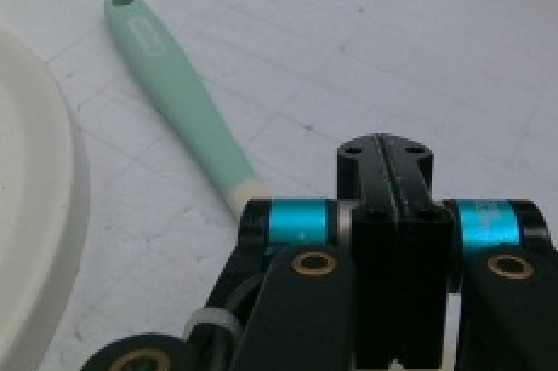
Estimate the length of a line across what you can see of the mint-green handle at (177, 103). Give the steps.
Real span ≈ 1.4 cm
Edge pixels: (164, 113), (202, 87)
Span in pixels = √((202 - 164)² + (113 - 87)²) = 46 px
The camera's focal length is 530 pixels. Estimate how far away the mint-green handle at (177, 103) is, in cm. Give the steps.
Distance = focal length × real span / span in pixels = 530 × 1.4 / 46 = 16.1 cm
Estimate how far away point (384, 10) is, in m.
0.213
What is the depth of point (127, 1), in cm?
19.7
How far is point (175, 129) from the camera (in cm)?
16.2
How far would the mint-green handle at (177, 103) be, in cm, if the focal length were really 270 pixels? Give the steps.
Distance = focal length × real span / span in pixels = 270 × 1.4 / 46 = 8.2 cm
